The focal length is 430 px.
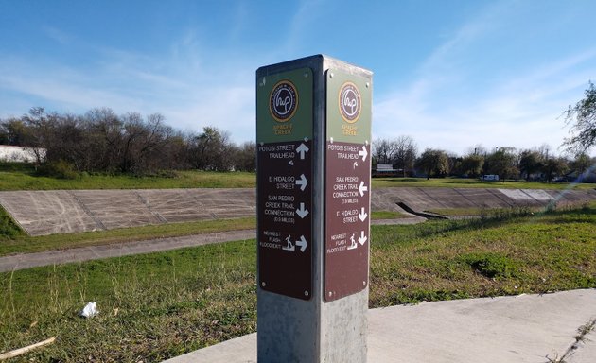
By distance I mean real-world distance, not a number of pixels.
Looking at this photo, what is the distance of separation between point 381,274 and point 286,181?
14.3 feet

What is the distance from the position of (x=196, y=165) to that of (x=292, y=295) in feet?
189

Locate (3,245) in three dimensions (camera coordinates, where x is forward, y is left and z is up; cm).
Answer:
(1709, 1175, -255)

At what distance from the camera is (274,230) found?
3236 millimetres

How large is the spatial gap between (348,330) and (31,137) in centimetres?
3835

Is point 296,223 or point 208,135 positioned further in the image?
point 208,135

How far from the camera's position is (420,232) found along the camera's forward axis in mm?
18422

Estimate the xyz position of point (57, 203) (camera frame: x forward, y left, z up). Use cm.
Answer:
(2344, 1317, -122)

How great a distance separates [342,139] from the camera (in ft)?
10.3

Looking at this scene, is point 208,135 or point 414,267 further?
point 208,135

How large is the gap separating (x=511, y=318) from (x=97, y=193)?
2647 centimetres

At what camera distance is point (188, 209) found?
1067 inches

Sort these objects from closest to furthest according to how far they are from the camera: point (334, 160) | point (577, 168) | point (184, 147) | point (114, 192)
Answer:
1. point (334, 160)
2. point (114, 192)
3. point (184, 147)
4. point (577, 168)

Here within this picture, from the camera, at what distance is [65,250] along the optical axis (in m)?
16.1

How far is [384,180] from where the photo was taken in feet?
200

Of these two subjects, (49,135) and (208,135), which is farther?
(208,135)

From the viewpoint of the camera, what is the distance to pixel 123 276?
12.0 m

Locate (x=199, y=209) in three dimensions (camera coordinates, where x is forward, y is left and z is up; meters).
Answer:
(27.62, 6.37, -1.80)

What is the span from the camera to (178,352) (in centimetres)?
402

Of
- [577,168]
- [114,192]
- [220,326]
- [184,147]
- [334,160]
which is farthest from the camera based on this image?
[577,168]

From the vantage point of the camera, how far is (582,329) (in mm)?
4602

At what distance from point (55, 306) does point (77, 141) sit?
3167cm

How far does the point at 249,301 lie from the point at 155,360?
2.11 metres
